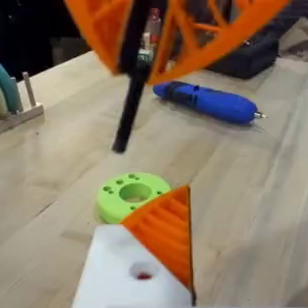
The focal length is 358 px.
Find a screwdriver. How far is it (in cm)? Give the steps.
Pixel: (203, 101)
Endpoints: (203, 114), (211, 88)
Apparent size = √((211 − 203)² + (114 − 88)²) = 27 px
Real size ≈ 4.7 cm
Distance from the camera = focal length × real size / apparent size = 358 × 4.7 / 27 = 62.3 cm
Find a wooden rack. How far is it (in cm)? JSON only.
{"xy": [10, 123], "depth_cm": 57.3}
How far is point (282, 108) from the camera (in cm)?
67.9
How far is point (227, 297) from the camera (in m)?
0.33
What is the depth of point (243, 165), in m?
0.52
